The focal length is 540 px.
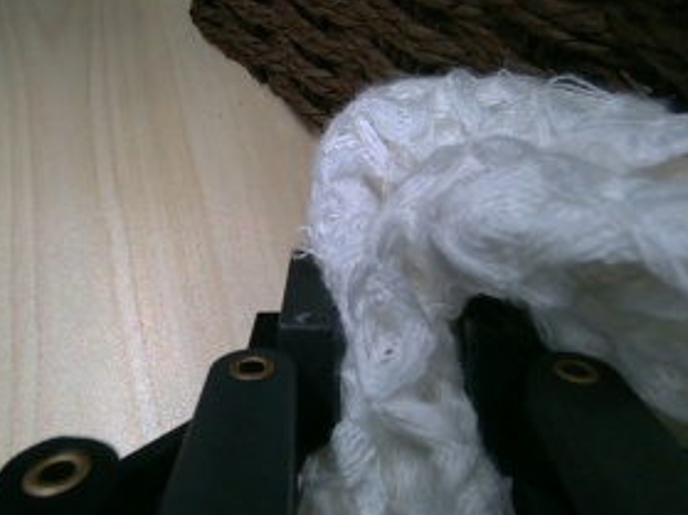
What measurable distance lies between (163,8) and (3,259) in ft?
0.343

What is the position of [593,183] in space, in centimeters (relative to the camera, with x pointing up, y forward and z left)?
(0.9, 6.6, -3.0)

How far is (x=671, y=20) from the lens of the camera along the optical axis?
0.069 m

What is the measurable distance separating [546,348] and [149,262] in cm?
10.1

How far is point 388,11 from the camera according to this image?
104 millimetres

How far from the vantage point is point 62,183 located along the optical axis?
0.488 feet

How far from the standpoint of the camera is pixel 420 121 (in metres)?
0.082

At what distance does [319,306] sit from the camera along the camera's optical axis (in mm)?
80

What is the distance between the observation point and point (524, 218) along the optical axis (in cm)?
6.7

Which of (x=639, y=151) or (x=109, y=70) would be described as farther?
(x=109, y=70)

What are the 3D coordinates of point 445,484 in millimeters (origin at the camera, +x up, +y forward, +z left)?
(-31, 75, -14)

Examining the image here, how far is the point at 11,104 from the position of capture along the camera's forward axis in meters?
0.162

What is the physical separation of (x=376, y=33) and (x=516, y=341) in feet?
0.232

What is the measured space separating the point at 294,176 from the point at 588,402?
10.7 centimetres

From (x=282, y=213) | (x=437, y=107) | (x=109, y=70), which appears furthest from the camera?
(x=109, y=70)

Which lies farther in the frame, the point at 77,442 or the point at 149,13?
the point at 149,13

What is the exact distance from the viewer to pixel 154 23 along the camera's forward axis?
18.2cm
